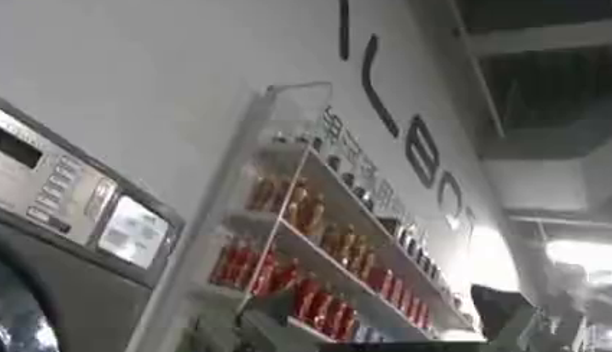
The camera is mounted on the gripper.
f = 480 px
From the viewpoint of this photo, the machine control panel near [36, 170] is 2.1ft away.
From where the picture was taken, point [210, 16] is about 6.8ft away.
In this image, the depth of point [222, 31] is roughly 7.0ft.
Of point [18, 90] and point [222, 0], the more remote from the camera is point [222, 0].
Between point [15, 189] and point [105, 15], the more distant from the lens is point [105, 15].
The camera sees point [114, 62] at a depth of 5.8ft.
A string stretched from point [210, 16] to the machine control panel near [36, 170] would measure 5.2ft.
